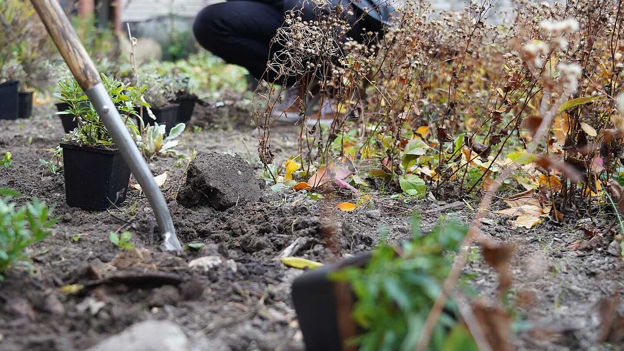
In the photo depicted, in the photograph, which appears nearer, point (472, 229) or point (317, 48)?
point (472, 229)

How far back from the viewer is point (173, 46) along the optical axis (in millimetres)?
10172

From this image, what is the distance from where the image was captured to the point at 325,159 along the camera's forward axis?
3.10 metres

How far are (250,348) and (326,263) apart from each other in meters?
0.53

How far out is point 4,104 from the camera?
4230mm

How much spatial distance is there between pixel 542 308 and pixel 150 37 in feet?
32.7

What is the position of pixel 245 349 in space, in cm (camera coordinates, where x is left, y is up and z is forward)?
(16, -41, 128)

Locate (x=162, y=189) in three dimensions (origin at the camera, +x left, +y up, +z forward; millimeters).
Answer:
(703, -64, 2566)

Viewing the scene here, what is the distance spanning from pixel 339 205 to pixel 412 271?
1.38 m

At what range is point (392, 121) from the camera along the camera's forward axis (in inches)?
106

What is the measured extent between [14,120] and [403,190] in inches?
130

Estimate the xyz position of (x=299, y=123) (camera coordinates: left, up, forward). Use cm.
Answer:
(11, 43, 457)

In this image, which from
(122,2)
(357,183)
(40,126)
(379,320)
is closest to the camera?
(379,320)

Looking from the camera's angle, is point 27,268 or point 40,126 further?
point 40,126

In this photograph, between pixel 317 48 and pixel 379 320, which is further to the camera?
pixel 317 48

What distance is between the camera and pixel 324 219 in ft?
6.75

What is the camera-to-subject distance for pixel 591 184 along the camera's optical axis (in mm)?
2305

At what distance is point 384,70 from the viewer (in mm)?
3174

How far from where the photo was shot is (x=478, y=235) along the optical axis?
2119 millimetres

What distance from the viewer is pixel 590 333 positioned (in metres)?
1.32

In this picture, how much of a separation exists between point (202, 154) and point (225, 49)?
2253mm

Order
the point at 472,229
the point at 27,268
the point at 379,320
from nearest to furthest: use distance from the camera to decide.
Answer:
the point at 379,320
the point at 472,229
the point at 27,268

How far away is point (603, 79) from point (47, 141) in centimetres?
330
